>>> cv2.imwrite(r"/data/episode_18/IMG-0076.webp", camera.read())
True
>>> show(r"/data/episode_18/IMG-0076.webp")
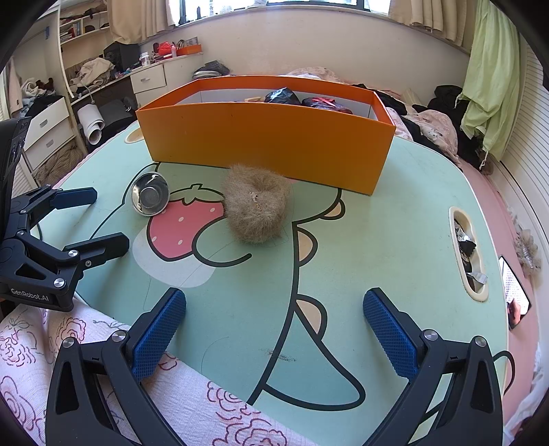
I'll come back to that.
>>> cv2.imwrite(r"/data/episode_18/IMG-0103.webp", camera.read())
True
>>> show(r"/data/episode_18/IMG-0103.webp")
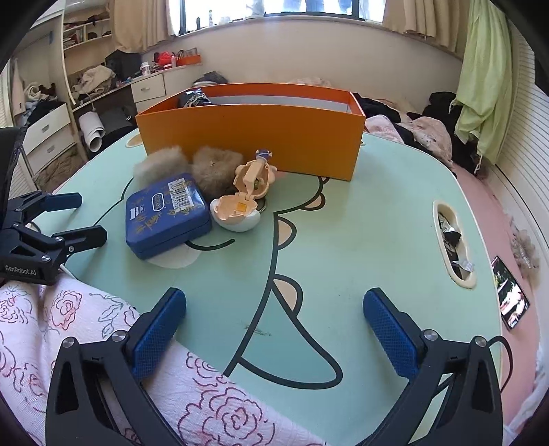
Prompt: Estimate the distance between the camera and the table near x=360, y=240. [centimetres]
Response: 14.4

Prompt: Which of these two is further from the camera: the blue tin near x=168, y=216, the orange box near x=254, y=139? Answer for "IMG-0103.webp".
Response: orange box

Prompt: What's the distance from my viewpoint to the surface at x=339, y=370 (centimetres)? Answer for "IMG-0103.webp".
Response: 8.6

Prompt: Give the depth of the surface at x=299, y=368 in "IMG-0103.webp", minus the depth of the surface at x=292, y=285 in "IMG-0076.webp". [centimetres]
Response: -3.3

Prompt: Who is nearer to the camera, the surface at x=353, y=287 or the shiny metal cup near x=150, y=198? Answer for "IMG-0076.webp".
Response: surface at x=353, y=287

